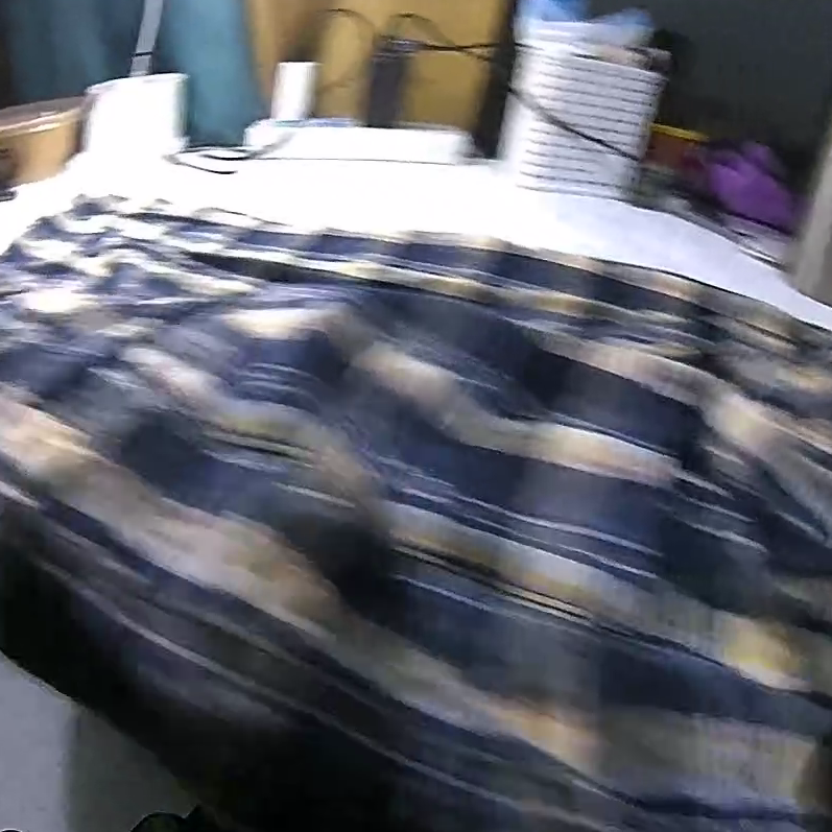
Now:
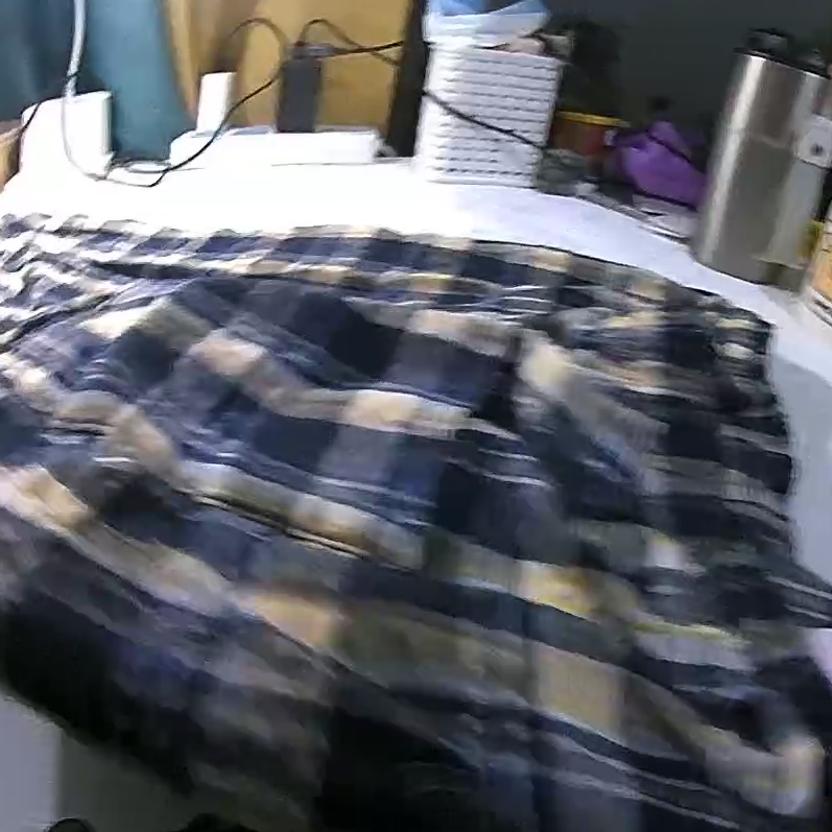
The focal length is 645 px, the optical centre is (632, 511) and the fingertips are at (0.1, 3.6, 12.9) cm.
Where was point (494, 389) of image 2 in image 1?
[683, 435]
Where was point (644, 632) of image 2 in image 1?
out of view
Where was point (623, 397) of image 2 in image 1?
[822, 459]
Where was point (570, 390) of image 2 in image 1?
[771, 448]
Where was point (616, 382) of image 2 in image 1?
[806, 441]
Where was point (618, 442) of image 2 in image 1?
[826, 506]
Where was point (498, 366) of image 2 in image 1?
[682, 410]
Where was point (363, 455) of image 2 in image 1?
[563, 495]
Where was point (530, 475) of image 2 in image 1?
[735, 530]
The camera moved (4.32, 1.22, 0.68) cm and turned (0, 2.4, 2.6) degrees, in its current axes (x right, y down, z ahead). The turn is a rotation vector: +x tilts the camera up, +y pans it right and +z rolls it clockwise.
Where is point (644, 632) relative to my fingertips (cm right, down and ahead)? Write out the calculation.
Match in image 1: out of view, so can't triangulate
Depth by eye: about 12.0 cm
Right of the camera = (x - centre x) * depth / focal length = (644 - 632) * 12.0 / 645 = 0.2 cm
Down from the camera = (y - centre y) * depth / focal length = (632 - 511) * 12.0 / 645 = 2.3 cm
From the fingertips = (right, down, depth) - fingertips = (0.2, 2.3, 12.0) - (0.1, 3.6, 12.9) = (0.1, -1.3, -0.9) cm
Is that point where the fingertips would close? maybe
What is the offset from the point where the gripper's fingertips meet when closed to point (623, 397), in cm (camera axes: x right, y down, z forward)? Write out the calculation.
Match in image 1: (822, 459)
Lens distortion: small
Without the rotation = (822, 459) rotated by (0, -2.4, -2.6) degrees = (790, 452)
Disparity in x = 790 - 623 = 167 px
Pixels from centre = 790 - 632 = 158 px
Depth = (focal length * move right - pixels from centre * move ahead) / disparity = (645 * 4.32 - 158 * 0.68) / 167 = (2786.4 - 107.44) / 167 = 2678.96 / 167 = 16.0 cm
Right of the camera = (x - centre x) * depth / focal length = (623 - 632) * 16.0 / 645 = -0.2 cm
Down from the camera = (y - centre y) * depth / focal length = (397 - 511) * 16.0 / 645 = -2.8 cm
From the fingertips = (right, down, depth) - fingertips = (-0.2, -2.8, 16.0) - (0.1, 3.6, 12.9) = (-0.3, -6.4, 3.1) cm
Is that point where the fingertips would close? no
